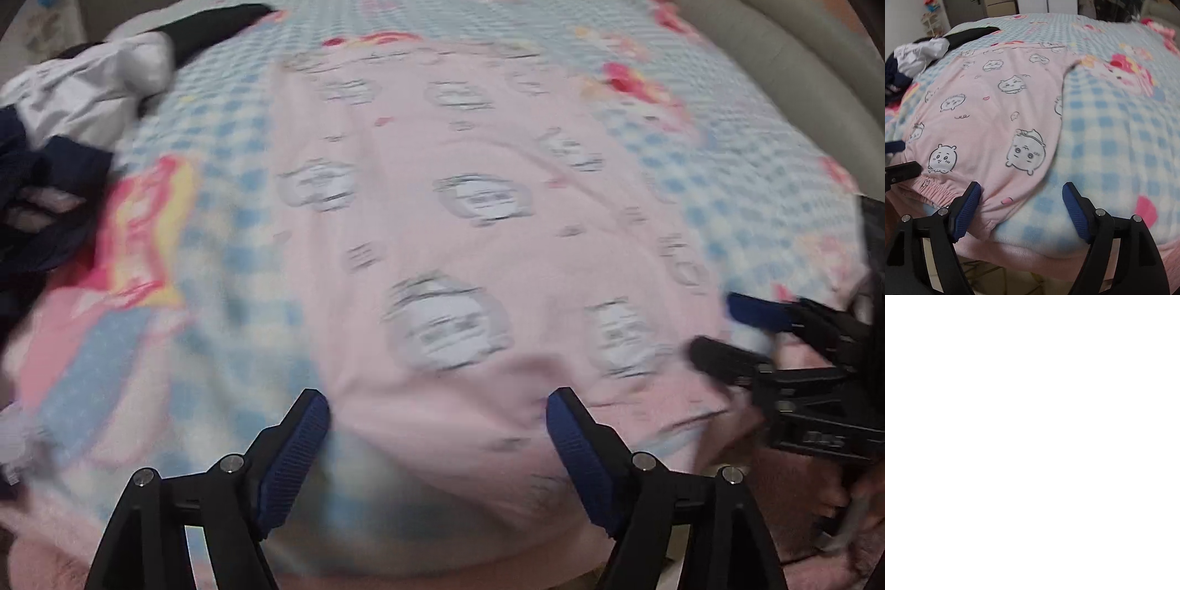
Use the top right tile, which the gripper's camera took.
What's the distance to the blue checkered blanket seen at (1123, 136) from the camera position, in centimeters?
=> 11.2 cm
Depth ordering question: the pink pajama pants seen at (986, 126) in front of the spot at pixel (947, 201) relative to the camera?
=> no
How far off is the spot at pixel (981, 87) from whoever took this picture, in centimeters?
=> 18.1 cm
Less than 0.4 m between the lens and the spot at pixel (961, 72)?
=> yes
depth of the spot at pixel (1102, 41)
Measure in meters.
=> 0.365 m
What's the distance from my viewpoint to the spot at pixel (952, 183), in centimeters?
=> 10.9 cm
